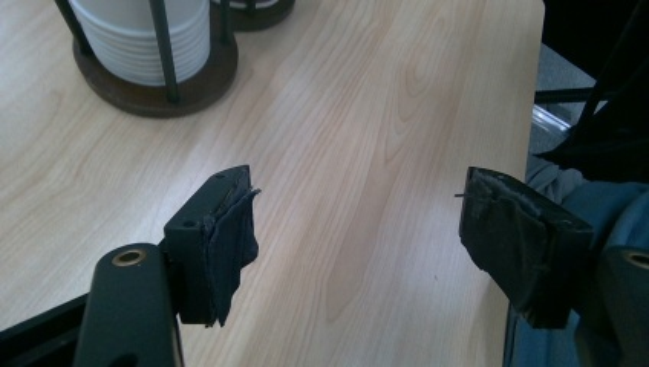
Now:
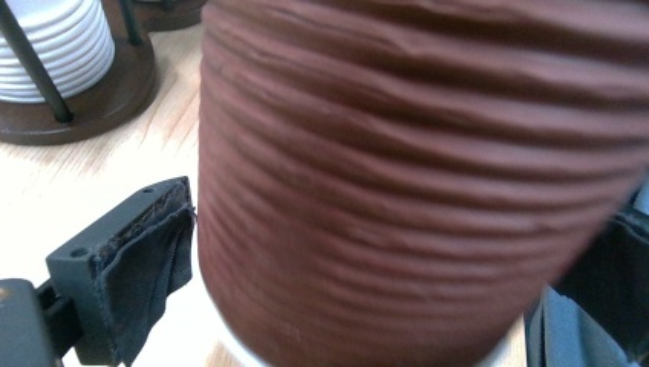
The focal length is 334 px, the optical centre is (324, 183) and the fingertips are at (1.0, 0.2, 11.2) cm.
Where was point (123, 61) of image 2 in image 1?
[214, 58]
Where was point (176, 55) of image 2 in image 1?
[253, 53]
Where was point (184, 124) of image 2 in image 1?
[255, 112]
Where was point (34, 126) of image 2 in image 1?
[152, 103]
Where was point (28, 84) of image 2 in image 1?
[157, 73]
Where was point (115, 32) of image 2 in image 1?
[212, 34]
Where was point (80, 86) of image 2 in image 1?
[186, 76]
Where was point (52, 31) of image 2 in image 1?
[183, 36]
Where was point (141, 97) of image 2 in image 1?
[225, 87]
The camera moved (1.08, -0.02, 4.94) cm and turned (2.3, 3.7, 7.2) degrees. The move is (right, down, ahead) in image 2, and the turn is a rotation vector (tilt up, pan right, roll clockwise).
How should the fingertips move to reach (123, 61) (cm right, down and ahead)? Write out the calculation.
Match in image 1: (214, 58)
Lens distortion: small
With the camera's turn undone = (214, 58) rotated by (-2.3, -3.7, -7.2) degrees = (177, 86)
Parallax in x = 177 − 123 = 54 px
Pixels from centre = 177 − 324 = -147 px
Depth = (focal length × move right − pixels from centre × move ahead) / parallax = (334 × 1.08 − (-147) × 4.94) / 54 = (360.72 − (-726.18)) / 54 = 1086.9 / 54 = 20.1 cm
Right of the camera ≈ -12.2 cm
Down from the camera ≈ -7.5 cm
From the fingertips = (right, down, depth) − fingertips = (-12.2, -7.5, 20.1) − (1.0, 0.2, 11.2) = (-13.2, -7.7, 8.9) cm
Would the fingertips close on that exact spot? no
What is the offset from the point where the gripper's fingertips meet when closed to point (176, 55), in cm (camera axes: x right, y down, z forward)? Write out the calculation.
Match in image 1: (253, 53)
Lens distortion: small
With the camera's turn undone = (253, 53) rotated by (-2.3, -3.7, -7.2) degrees = (216, 77)
Parallax in x = 216 − 176 = 40 px
Pixels from centre = 216 − 324 = -108 px
Depth = (focal length × move right − pixels from centre × move ahead) / parallax = (334 × 1.08 − (-108) × 4.94) / 40 = (360.72 − (-533.52)) / 40 = 894.24 / 40 = 22.4 cm
Right of the camera = (x − centre x) × depth / focal length = (176 − 324) × 22.4 / 334 = -9.9 cm
Down from the camera = (y − centre y) × depth / focal length = (55 − 183) × 22.4 / 334 = -8.6 cm
From the fingertips = (right, down, depth) − fingertips = (-9.9, -8.6, 22.4) − (1.0, 0.2, 11.2) = (-10.9, -8.8, 11.2) cm
Would the fingertips close on that exact spot? no
